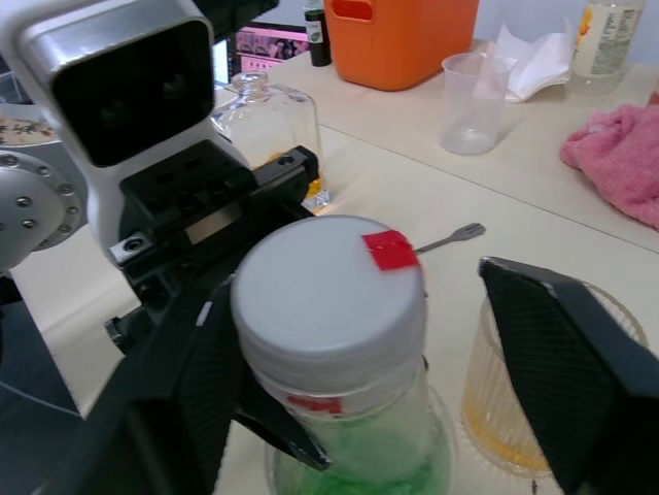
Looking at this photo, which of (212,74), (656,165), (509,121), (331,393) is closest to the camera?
(331,393)

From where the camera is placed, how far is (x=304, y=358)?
6.6 centimetres

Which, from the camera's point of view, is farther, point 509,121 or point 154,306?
point 509,121

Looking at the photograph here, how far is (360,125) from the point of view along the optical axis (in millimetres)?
529

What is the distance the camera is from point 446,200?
1.300ft

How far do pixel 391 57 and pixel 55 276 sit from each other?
0.48m

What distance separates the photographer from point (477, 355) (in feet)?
0.66

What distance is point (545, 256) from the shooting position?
32.8cm

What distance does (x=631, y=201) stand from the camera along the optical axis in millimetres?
341

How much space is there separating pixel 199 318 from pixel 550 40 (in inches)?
27.69

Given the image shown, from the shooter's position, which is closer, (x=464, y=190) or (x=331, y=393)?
(x=331, y=393)

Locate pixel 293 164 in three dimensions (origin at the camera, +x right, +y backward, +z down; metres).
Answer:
(-0.011, -0.143, -0.028)

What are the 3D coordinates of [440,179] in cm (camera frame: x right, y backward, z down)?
(11.9, -42.3, -6.7)

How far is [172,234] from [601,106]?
57.2 cm

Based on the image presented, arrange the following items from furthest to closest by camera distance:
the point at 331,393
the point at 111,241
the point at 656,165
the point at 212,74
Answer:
the point at 656,165 > the point at 111,241 > the point at 212,74 > the point at 331,393

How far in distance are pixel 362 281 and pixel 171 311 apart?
0.116 feet

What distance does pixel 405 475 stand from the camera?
106 millimetres

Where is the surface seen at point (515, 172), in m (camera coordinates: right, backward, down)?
(0.196, -0.418, -0.074)

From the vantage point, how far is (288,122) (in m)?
0.34

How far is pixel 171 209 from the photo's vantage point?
0.12m

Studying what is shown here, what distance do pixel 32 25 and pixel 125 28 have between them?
19mm

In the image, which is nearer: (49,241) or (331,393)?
(331,393)

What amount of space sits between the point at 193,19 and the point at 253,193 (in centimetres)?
5.2
